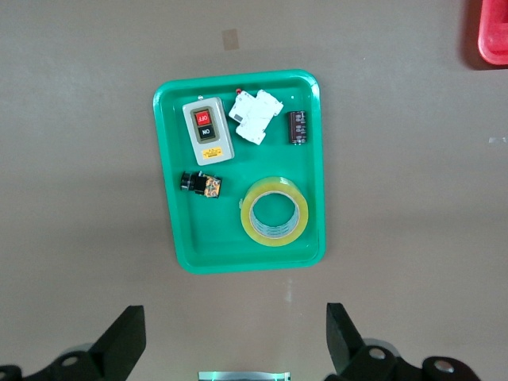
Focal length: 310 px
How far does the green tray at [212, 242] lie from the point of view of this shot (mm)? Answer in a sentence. From the viewpoint of this photo, the green tray at [212, 242] is 569 millimetres away.
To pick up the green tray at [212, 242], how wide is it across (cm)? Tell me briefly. The green tray at [212, 242] measures 26.1 centimetres across.
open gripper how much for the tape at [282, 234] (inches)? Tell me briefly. Width-wise, the tape at [282, 234] comes in at 4.5 inches.
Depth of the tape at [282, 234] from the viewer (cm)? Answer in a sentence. In this image, the depth of the tape at [282, 234] is roughly 52.2 centimetres.
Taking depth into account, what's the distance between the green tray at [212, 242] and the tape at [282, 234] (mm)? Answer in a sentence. The direct distance between the green tray at [212, 242] and the tape at [282, 234] works out to 136 millimetres.
